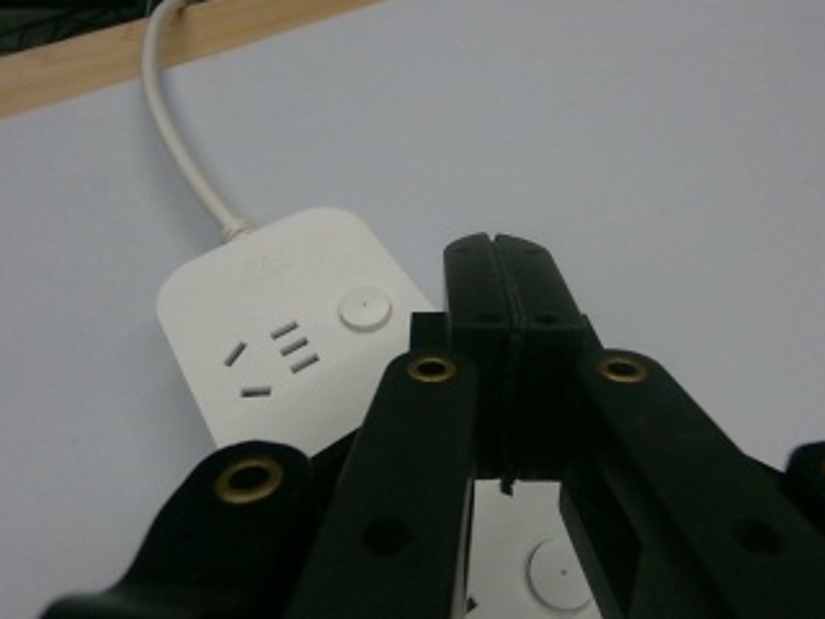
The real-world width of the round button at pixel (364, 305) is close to 1.5 cm.
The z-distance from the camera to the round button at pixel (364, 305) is 15.9 cm.
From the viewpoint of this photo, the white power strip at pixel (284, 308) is 16.1 cm away.
